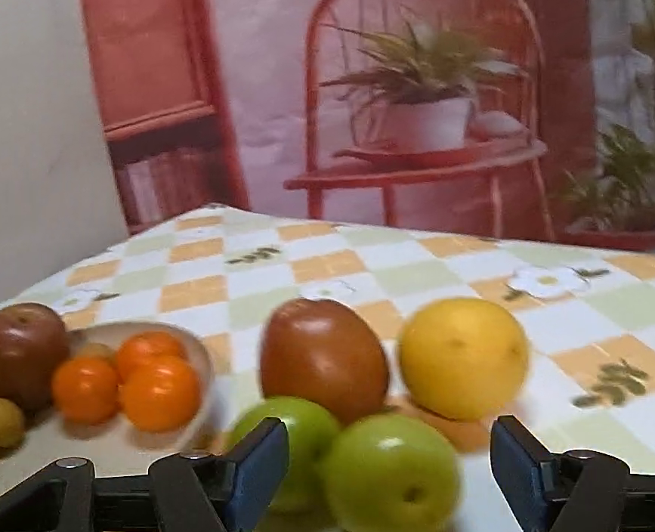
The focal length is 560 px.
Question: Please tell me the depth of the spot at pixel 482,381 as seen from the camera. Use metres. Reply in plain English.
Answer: Depth: 0.219 m.

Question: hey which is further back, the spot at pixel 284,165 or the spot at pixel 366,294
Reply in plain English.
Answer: The spot at pixel 284,165 is further.

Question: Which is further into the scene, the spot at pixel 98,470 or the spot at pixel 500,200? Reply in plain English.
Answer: The spot at pixel 500,200 is further away.

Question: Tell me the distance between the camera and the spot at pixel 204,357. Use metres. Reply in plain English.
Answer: Around 0.290 m.

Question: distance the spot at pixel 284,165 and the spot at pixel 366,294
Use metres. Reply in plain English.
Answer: Around 0.550 m, point to point.

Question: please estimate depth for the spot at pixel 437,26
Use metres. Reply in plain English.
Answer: Roughly 0.849 m.

